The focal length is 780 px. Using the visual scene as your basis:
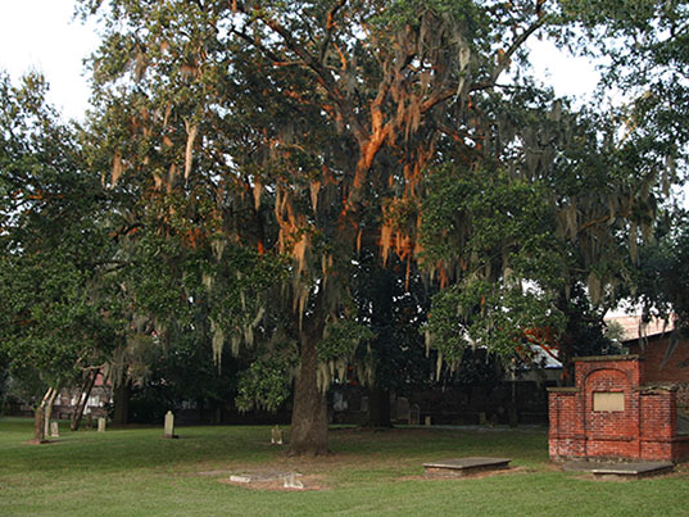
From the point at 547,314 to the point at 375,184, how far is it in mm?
7094

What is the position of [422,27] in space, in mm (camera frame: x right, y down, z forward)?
(1744, -5140, 17256)

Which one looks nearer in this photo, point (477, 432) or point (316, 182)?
point (316, 182)

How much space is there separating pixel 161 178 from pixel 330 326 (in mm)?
5636

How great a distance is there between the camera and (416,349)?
103ft

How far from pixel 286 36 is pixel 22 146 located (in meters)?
6.65

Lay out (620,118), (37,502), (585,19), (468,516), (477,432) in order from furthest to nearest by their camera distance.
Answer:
1. (477,432)
2. (620,118)
3. (585,19)
4. (37,502)
5. (468,516)

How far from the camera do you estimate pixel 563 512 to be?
11.1 m

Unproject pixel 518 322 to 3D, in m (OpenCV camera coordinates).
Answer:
(3.68, 1.35, 16.30)

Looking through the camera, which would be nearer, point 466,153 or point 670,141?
point 670,141

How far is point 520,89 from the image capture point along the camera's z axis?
19.9m

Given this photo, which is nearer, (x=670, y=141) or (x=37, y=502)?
(x=37, y=502)

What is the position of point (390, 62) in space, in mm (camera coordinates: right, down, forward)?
(1142, -4843, 19141)

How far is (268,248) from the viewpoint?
19.9 metres

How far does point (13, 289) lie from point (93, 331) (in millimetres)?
1914

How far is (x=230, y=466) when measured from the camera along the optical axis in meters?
19.2

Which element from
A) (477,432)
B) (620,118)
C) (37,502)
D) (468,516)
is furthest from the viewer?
(477,432)

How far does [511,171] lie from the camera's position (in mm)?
19265

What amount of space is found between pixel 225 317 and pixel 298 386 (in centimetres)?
377

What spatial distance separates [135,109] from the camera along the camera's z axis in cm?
1755

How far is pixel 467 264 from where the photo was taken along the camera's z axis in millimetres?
18518

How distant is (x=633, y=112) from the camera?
17881mm

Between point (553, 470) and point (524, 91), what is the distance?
31.1ft
